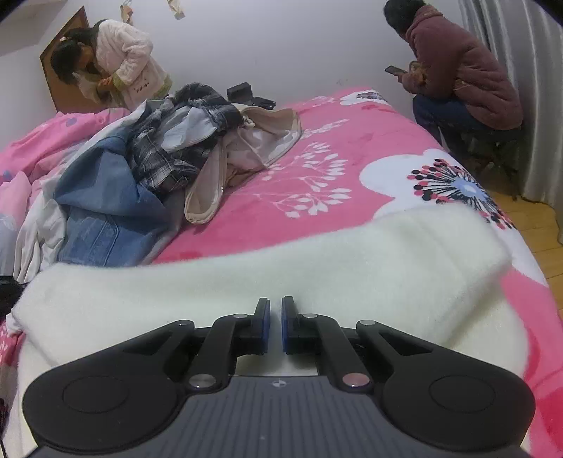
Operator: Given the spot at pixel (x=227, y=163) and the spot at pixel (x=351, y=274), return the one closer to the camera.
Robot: spot at pixel (x=351, y=274)
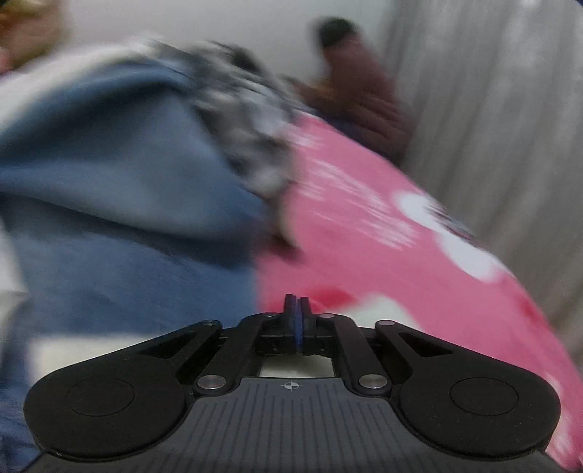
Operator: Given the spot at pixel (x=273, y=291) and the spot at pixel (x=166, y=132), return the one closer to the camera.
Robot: spot at pixel (x=166, y=132)
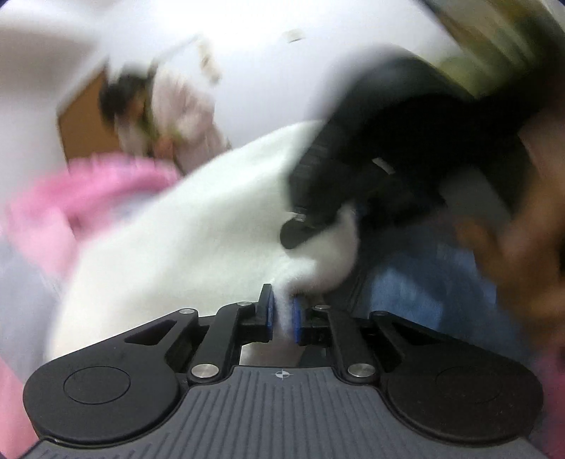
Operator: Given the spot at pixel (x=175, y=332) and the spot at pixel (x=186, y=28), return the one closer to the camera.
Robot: spot at pixel (x=175, y=332)
